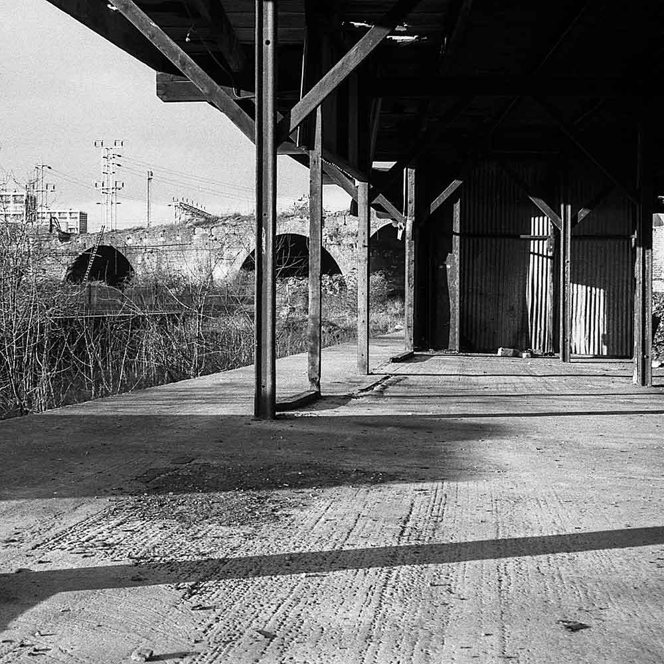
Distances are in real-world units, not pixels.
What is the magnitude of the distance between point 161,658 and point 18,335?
31.7ft

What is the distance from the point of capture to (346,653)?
212cm

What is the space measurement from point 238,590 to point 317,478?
5.61ft

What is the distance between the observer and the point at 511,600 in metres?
2.51

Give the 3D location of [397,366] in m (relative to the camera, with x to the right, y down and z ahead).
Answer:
(0.89, 0.47, 11.81)

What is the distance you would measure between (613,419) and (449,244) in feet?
32.5

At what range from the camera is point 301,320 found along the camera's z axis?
85.7ft

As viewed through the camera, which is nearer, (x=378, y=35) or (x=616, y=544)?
(x=616, y=544)

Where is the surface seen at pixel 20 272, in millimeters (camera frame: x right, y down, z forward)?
(-4035, -769, 11219)

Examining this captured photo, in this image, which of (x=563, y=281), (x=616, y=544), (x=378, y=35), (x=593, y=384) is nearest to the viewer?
(x=616, y=544)

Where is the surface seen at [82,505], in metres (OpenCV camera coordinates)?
(-1.04, 0.73, 3.62)

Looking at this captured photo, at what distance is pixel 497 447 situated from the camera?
17.3 ft

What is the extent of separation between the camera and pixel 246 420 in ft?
20.7

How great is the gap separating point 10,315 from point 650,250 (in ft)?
25.5

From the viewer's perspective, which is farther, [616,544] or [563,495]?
[563,495]

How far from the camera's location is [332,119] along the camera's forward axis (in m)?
8.86

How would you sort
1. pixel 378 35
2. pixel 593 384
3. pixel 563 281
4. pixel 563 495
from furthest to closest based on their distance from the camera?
pixel 563 281, pixel 593 384, pixel 378 35, pixel 563 495

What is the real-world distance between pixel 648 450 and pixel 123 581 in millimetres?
3605

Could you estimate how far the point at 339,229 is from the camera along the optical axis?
96.1 ft

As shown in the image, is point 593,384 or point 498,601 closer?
point 498,601

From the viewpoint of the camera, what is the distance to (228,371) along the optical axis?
10.9 meters

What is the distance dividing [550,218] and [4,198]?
8.26 m

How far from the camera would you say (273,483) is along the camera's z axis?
164 inches
